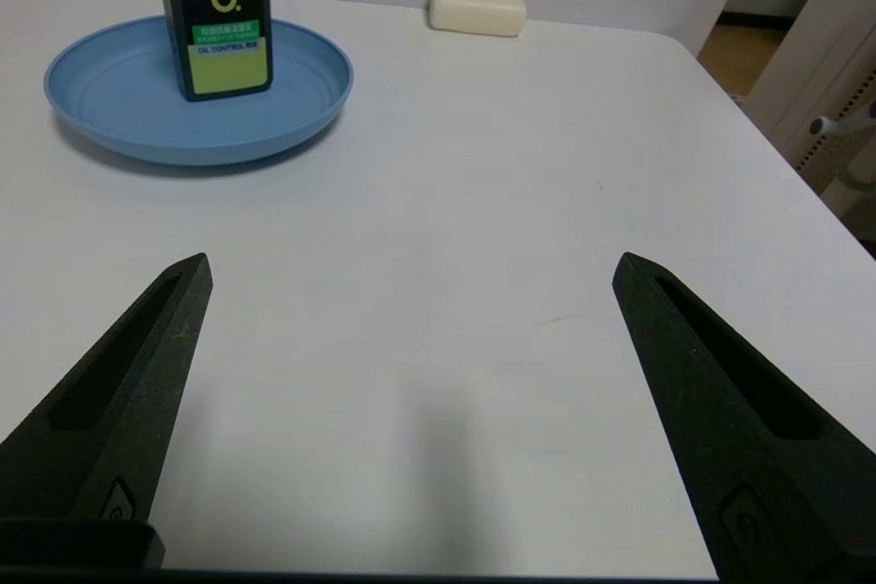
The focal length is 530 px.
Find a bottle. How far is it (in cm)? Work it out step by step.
Pixel: (217, 22)
Edge pixels: (172, 48), (270, 42)
Span in the image = √((270 − 172)² + (48 − 42)²) = 98 px
Actual span ≈ 6.4 cm
Depth = focal length × actual span / span in the image = 530 × 6.4 / 98 = 34.6 cm
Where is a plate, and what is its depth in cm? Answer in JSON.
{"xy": [111, 86], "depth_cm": 37.6}
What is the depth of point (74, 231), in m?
0.280
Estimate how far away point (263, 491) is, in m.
0.192
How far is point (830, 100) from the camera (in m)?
1.134
